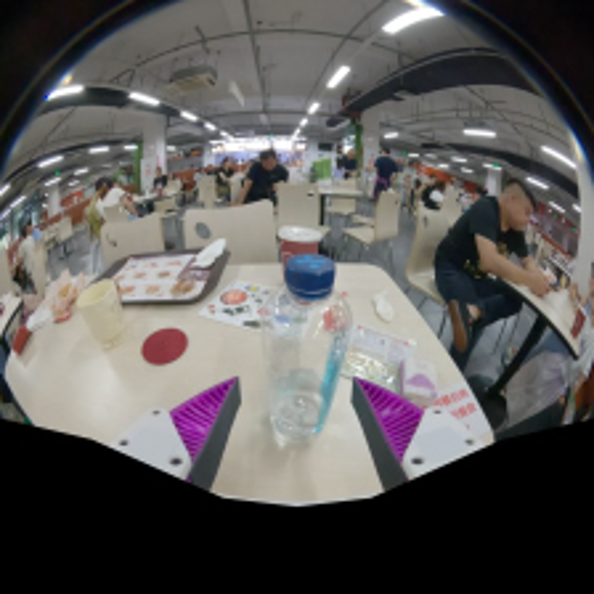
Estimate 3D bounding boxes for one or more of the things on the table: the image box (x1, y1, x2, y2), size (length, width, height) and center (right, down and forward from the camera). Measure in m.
clear plastic bottle: [263, 255, 353, 443], [0.054, 0.036, 0.209], [0.004, 0.075, 0.183] m

